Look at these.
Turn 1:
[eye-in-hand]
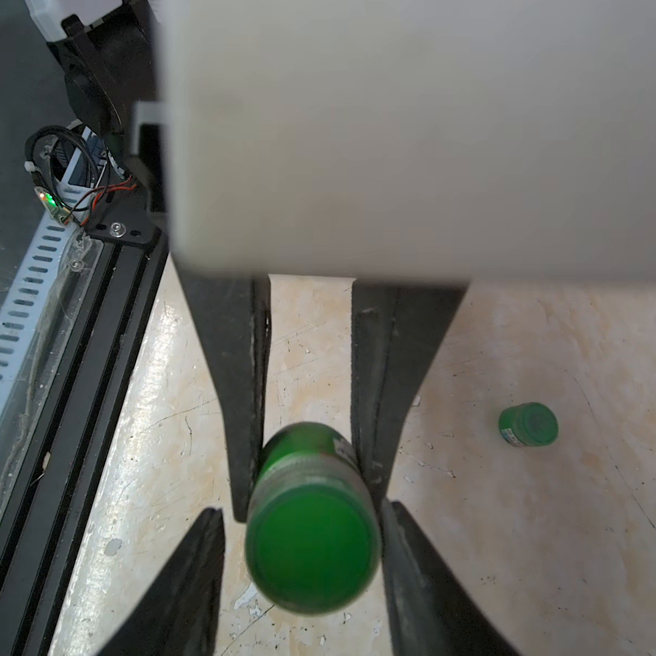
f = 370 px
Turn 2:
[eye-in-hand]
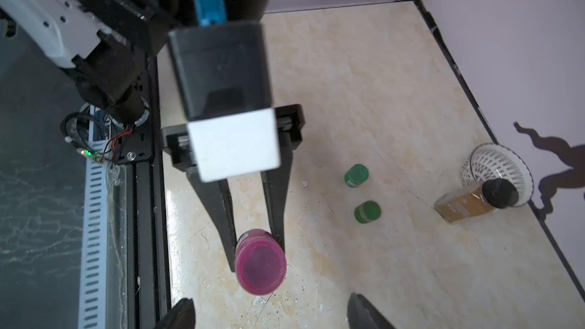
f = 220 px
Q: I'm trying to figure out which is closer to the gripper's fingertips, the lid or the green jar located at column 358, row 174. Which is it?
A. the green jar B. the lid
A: A
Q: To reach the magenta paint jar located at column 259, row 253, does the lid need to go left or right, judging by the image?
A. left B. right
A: A
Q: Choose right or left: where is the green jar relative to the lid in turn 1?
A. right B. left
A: B
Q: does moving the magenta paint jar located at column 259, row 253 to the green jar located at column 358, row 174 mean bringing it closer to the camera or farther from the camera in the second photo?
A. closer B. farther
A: B
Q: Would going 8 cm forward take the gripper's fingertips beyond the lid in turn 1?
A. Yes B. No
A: B
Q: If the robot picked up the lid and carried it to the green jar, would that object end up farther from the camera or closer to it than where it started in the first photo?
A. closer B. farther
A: A
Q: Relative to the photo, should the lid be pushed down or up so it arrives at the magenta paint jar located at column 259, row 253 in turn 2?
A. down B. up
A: A
